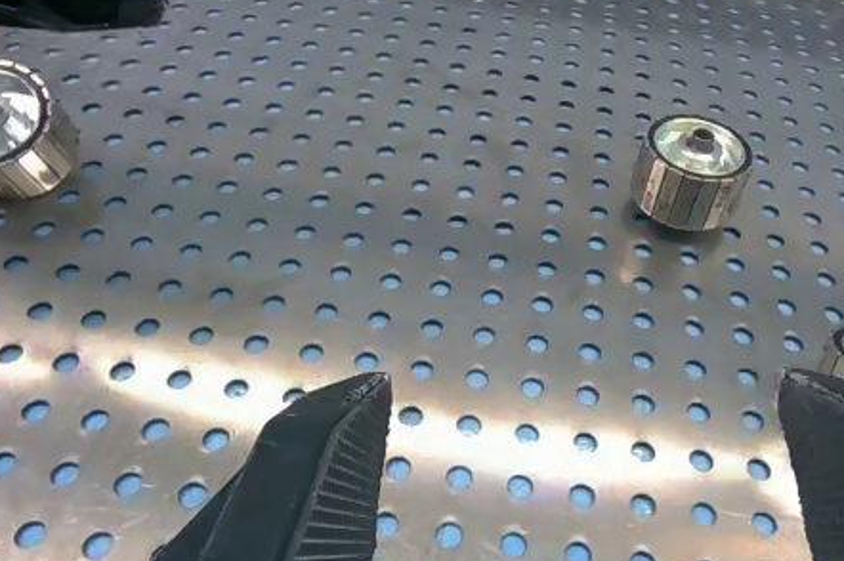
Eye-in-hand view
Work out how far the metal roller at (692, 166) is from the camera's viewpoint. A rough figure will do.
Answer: 26 centimetres
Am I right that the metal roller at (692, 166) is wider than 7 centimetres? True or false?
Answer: false
